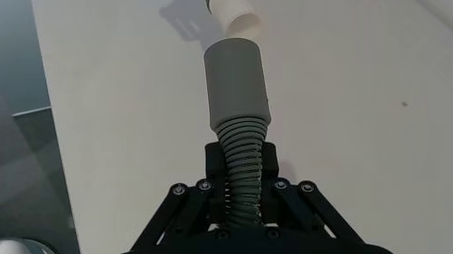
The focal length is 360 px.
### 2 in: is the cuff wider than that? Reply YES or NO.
NO.

